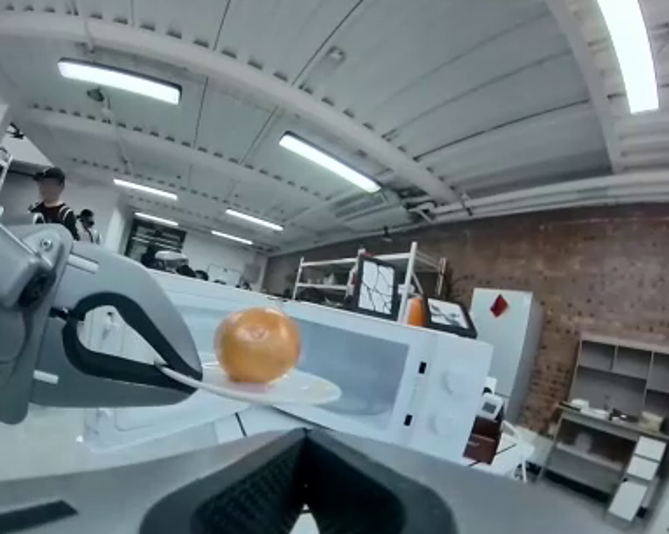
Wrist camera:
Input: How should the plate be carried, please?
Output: Keep it level and steady.
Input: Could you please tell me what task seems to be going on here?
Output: A robot gripper seems to be moving a plate with a round fruit on it at a microwave.
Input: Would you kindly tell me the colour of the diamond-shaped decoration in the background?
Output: Red.
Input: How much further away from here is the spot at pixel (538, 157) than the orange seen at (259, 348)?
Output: The spot at pixel (538, 157) sits 1929 mm further back.
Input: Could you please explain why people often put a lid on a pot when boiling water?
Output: A lid traps heat, so the water boils faster and uses less energy.
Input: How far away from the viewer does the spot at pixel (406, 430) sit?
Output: It's about 424 mm away.
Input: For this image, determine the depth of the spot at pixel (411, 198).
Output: Somewhere near 3373 mm.
